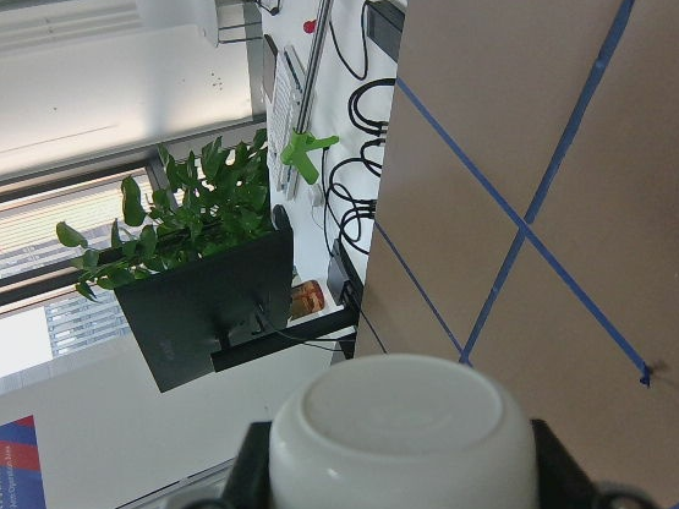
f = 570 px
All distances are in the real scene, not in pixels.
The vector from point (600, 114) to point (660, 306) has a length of 0.140 metres.
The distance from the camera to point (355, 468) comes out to 0.105 metres.
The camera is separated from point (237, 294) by 1.096 metres.
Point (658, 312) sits 0.395 metres from the camera.
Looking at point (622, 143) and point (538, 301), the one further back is point (538, 301).
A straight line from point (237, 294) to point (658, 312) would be 0.817 metres long.
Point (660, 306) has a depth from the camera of 0.392 metres.
